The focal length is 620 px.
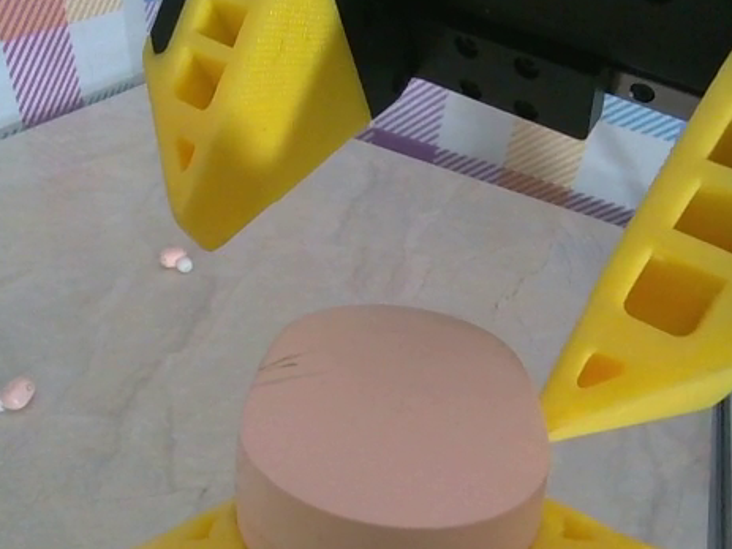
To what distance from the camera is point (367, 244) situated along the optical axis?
0.575m

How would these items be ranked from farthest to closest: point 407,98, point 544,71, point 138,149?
point 407,98, point 138,149, point 544,71

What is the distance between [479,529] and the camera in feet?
0.198

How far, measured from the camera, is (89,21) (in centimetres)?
73.9

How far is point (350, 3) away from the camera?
13.6 centimetres

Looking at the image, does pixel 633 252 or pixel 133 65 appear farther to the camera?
pixel 133 65

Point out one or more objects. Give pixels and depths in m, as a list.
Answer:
- round pink plastic charging case [394, 432]: 0.070 m

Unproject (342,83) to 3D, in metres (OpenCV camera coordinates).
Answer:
(-0.005, -0.044, 0.146)

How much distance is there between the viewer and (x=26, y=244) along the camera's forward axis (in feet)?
1.692

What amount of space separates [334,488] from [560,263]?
0.561 m

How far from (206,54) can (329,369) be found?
0.071 m

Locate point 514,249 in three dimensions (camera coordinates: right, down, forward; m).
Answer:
(0.145, -0.024, 0.601)

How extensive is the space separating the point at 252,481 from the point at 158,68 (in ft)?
0.291

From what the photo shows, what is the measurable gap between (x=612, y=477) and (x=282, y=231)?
1.132 feet

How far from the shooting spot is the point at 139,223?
1.833ft

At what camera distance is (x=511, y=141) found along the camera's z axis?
75.3 cm

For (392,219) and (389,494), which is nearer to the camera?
(389,494)

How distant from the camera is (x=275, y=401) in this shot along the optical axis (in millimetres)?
75
